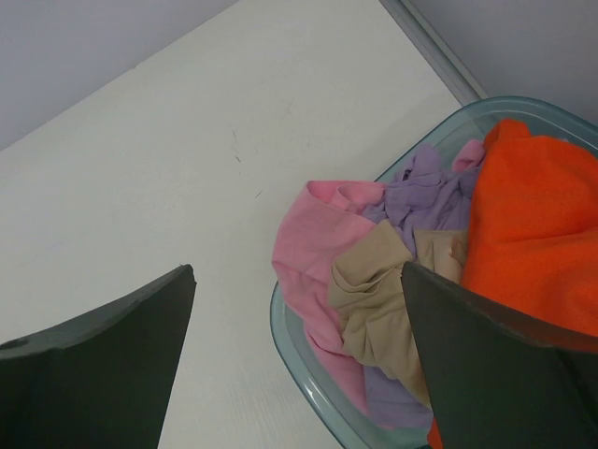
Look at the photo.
Increasing the gripper's distance from the crumpled pink shirt seen at (313, 243) requires a lateral move to the left.
the location of the round blue-grey basket seen at (299, 369) relative to the crumpled pink shirt seen at (313, 243), in camera left/right, up/down, forward/back: 13 mm left, 119 mm down and 0 mm forward
